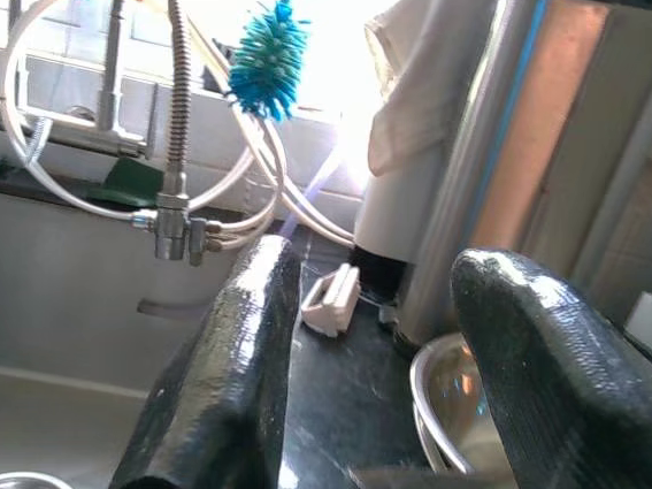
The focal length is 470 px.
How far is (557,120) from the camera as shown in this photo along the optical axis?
0.270 meters

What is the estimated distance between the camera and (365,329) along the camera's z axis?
0.346m

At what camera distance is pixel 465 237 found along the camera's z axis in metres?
0.298

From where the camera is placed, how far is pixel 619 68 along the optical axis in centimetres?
26.1

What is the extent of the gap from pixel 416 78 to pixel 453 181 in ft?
0.353

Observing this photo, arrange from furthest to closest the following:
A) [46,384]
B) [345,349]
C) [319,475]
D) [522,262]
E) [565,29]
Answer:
[46,384], [345,349], [565,29], [319,475], [522,262]

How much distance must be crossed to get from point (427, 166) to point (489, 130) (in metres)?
0.101

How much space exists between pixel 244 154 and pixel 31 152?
20.6cm

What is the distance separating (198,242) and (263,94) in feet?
0.426

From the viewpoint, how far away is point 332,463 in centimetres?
21.3

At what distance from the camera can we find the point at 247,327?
0.208 ft

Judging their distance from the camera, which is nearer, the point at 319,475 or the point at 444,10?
the point at 319,475

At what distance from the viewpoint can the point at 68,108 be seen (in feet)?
1.614

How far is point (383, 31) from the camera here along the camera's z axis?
382mm

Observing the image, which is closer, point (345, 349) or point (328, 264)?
point (345, 349)

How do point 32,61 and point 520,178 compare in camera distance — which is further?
point 32,61

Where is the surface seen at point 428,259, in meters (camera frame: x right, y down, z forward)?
(0.071, 0.010, 0.321)

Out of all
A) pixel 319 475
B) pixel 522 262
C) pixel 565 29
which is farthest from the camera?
pixel 565 29

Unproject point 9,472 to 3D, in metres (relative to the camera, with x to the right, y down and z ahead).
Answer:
(-0.307, 0.221, 0.432)

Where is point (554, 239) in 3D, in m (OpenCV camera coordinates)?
(0.143, -0.003, 0.290)

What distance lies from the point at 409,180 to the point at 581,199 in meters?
0.139

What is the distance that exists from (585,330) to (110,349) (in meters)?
0.560

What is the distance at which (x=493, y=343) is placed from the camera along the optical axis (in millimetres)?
81
